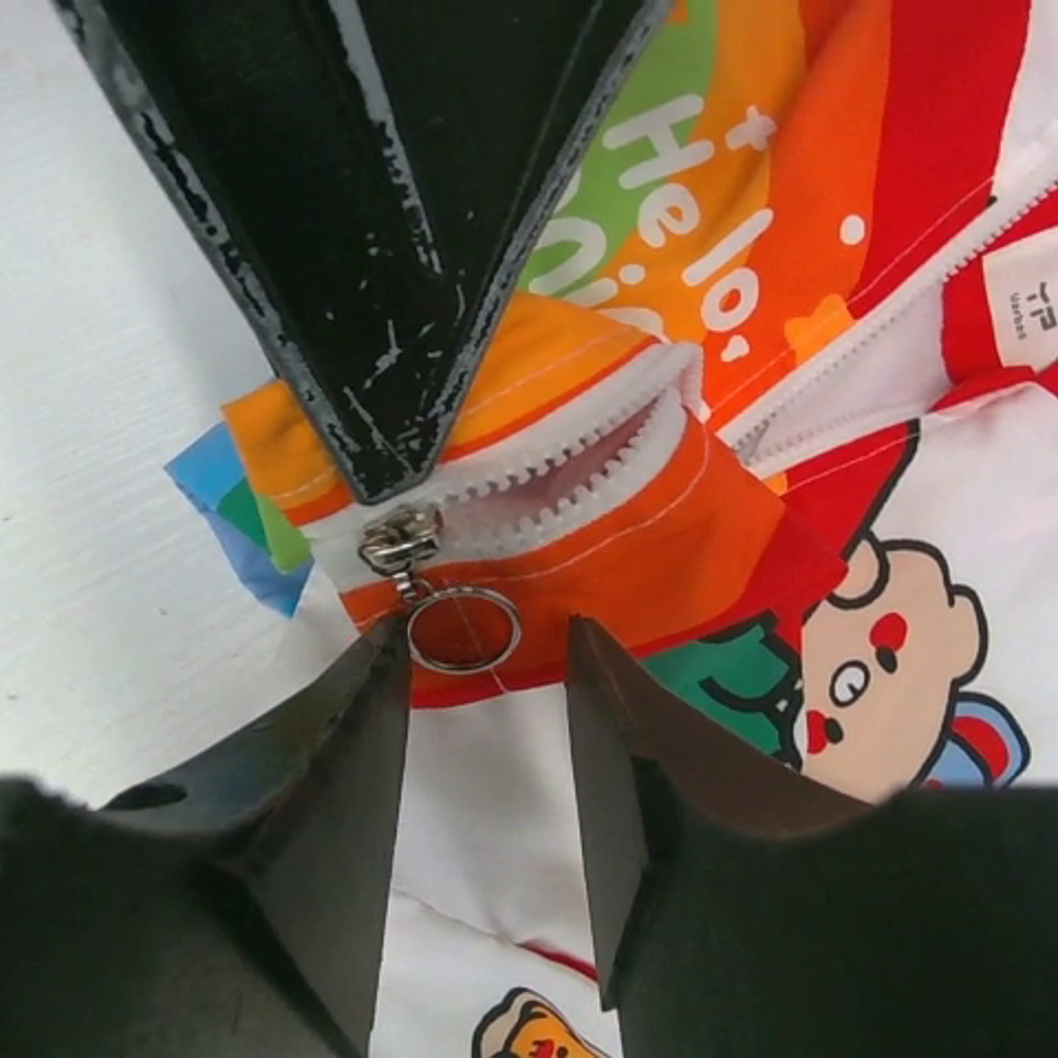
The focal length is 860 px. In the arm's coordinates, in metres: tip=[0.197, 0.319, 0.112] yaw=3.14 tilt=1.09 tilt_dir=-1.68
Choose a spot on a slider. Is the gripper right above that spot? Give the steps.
Slider: pixel (397, 541)
Spot straight below the gripper: (489, 636)
Error right in the image ≈ -0.017 m
Error up in the image ≈ 0.014 m
Image right, in the arm's axes = (cos(yaw), sin(yaw)) = (cos(3.14), sin(3.14)) = (-1.000, 0.002)
Image up, in the arm's axes = (-sin(yaw), cos(yaw)) = (-0.002, -1.000)
Move = error right × image right + error up × image up = -0.017 × (-1.000, 0.002) + 0.014 × (-0.002, -1.000) = (0.017, -0.014) m
Goal = tip + move = (0.197, 0.319) + (0.017, -0.014) = (0.214, 0.305) m
Length of the move = √(0.017² + (-0.014)²) = 0.022 m
Lined up (within 0.02 m)? 0.022 ≥ 0.02, so no
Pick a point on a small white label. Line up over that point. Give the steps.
Small white label: pixel (1037, 294)
Spot straight below the gripper: (489, 636)
Error right in the image ≈ 0.187 m
Error up in the image ≈ 0.115 m
Image right, in the arm's axes = (cos(yaw), sin(yaw)) = (cos(3.14), sin(3.14)) = (-1.000, 0.002)
Image up, in the arm's axes = (-sin(yaw), cos(yaw)) = (-0.002, -1.000)
Move = error right × image right + error up × image up = 0.187 × (-1.000, 0.002) + 0.115 × (-0.002, -1.000) = (-0.187, -0.115) m
Goal = tip + move = (0.197, 0.319) + (-0.187, -0.115) = (0.010, 0.204) m
Length of the move = √((-0.187)² + (-0.115)²) = 0.220 m
Lined up before moving (within 0.02 m)? 0.220 ≥ 0.02, so no
